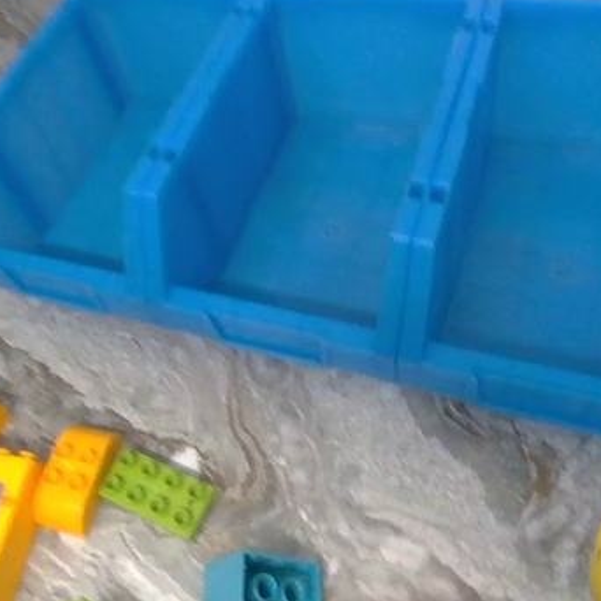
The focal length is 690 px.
Q1. left or right of the jaws: the green brick at (159, 491)
A1. left

Q2. From the camera, how far is the green brick at (159, 491) in centimeters? Leave out the unit.
A2. 39.1

Q3. How much approach distance remains between the fingertips and the blue brick at (260, 591) in centimeters? Leave out the unit.
A3. 17.4

Q4. Up or down from the gripper's aim in the wrist cam: how far to the blue brick at (260, 591) in centimeters? Leave out the unit. Count down as positive.
A4. 20.6

